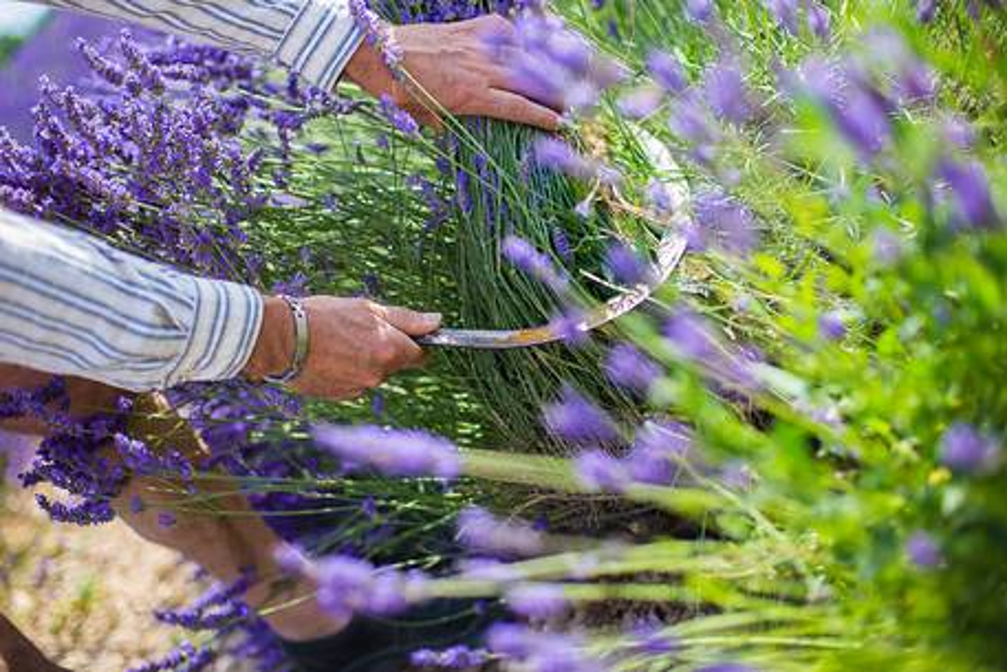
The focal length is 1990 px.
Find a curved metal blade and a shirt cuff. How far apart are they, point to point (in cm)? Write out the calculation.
Curved metal blade: pixel (613, 305), depth ≈ 169.7 cm
Shirt cuff: pixel (219, 331), depth ≈ 162.1 cm
Offset across the image ≈ 32.7 cm
Depth offset = 169.7 - 162.1 = 7.6 cm
Total distance = sqrt(offset across the image^2 + depth offset^2) = sqrt(32.7^2 + 7.6^2) = 33.6 cm
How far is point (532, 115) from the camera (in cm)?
182.7
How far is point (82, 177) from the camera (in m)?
1.852
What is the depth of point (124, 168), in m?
1.912
